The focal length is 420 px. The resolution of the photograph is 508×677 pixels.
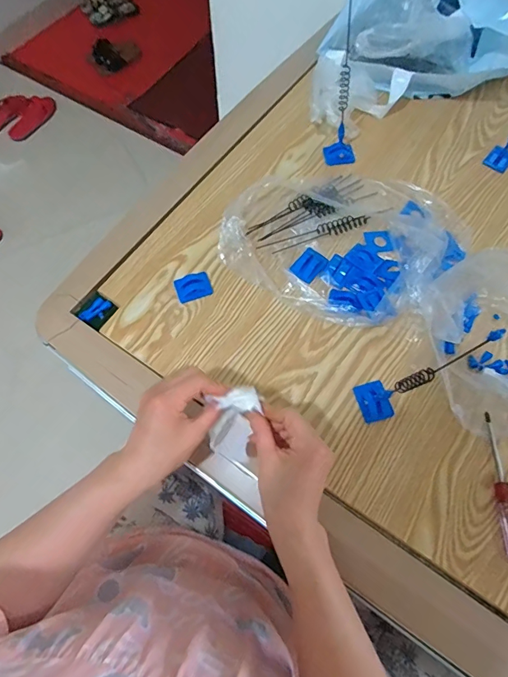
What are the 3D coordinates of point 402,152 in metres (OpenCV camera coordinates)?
(0.227, -0.286, 0.645)

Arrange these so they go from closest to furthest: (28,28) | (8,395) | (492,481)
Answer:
(492,481) → (8,395) → (28,28)

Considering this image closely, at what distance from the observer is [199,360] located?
508 millimetres

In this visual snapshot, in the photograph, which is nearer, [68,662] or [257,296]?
[68,662]

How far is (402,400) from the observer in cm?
48.6

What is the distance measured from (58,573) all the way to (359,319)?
0.399 metres

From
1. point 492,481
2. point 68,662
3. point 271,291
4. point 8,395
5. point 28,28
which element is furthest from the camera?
point 28,28

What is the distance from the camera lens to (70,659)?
276 mm

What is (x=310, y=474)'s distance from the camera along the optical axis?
0.364 metres

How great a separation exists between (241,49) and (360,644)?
1.454 metres

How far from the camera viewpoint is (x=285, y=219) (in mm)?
573

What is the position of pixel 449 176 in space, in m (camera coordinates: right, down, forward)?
(0.291, -0.241, 0.625)

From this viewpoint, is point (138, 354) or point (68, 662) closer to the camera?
point (68, 662)

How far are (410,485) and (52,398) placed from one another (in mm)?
1254

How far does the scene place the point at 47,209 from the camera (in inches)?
71.07

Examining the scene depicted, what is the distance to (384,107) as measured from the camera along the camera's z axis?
2.183 ft

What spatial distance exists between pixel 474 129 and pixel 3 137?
194.6 cm

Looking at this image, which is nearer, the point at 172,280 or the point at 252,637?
the point at 252,637

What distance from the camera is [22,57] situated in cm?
209.8

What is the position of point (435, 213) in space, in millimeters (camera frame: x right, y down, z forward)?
(253, -174, 586)

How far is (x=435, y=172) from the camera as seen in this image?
0.629m

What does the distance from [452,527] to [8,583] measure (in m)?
0.418

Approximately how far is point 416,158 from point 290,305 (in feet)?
1.068
